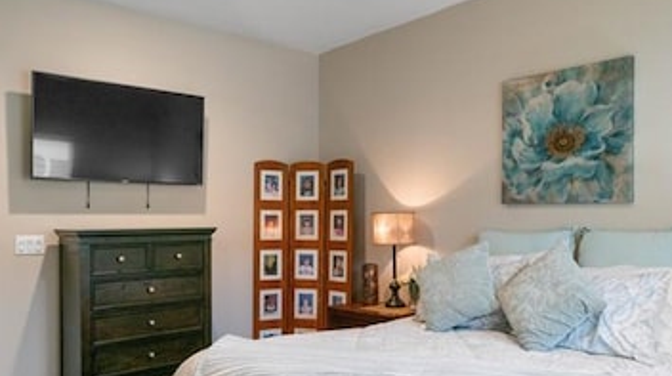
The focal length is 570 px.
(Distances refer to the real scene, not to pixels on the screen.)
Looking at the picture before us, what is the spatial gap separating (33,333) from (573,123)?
11.3 feet

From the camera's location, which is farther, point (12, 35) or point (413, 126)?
point (413, 126)

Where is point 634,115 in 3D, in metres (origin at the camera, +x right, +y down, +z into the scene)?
(1.55, -0.37, 2.99)

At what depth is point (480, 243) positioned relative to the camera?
10.8 ft

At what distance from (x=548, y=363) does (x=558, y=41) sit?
1.97m

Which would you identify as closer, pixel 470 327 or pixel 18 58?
pixel 470 327

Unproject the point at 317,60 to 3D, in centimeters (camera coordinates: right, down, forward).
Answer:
(-16, -111, 506)

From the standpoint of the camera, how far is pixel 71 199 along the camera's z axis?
12.1 ft

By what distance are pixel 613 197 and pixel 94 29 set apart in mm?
3328

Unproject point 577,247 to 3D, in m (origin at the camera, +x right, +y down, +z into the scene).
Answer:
(1.29, 0.32, 3.06)

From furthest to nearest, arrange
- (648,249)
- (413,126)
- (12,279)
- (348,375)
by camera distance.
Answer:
(413,126), (12,279), (648,249), (348,375)

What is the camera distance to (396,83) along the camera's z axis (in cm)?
433

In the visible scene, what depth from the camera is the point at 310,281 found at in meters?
4.44

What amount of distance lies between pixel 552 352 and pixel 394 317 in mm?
1390

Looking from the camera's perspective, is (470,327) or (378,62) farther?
(378,62)

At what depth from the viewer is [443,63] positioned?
3978mm

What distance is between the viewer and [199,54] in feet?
14.1

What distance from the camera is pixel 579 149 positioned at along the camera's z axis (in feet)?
10.5

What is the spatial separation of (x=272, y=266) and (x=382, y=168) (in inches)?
45.3

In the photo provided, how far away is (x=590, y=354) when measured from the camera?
92.8 inches

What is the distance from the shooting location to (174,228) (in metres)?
4.01

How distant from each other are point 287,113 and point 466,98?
1622 mm

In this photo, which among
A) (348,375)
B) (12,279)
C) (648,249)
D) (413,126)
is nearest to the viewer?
(348,375)
